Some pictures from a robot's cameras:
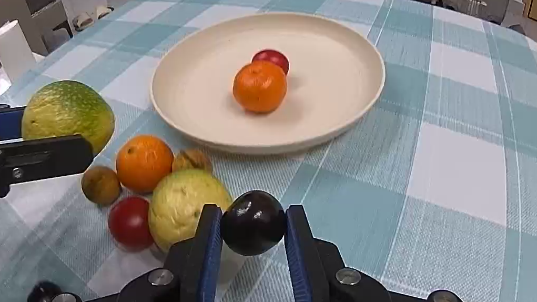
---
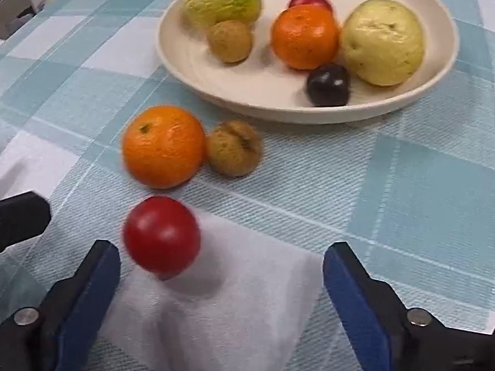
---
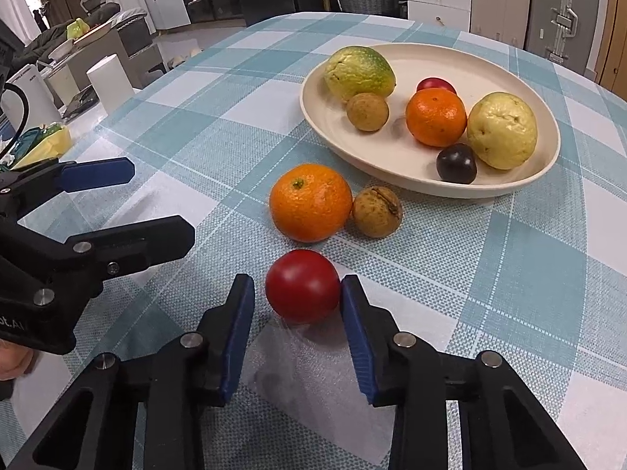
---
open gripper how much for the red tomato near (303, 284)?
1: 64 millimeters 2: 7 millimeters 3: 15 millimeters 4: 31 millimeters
4: 31 millimeters
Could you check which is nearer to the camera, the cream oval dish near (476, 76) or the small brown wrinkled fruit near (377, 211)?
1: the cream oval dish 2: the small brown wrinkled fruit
2: the small brown wrinkled fruit
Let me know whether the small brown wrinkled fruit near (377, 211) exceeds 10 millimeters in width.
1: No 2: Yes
2: Yes
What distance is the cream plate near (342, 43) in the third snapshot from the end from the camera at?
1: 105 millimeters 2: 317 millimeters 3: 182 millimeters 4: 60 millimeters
2: 317 millimeters
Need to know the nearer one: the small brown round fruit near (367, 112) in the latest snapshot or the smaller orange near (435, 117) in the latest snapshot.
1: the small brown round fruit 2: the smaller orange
2: the smaller orange
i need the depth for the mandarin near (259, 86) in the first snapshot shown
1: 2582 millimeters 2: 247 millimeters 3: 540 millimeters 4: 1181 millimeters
2: 247 millimeters
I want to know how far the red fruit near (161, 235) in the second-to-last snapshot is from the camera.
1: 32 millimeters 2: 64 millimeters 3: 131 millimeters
3: 131 millimeters
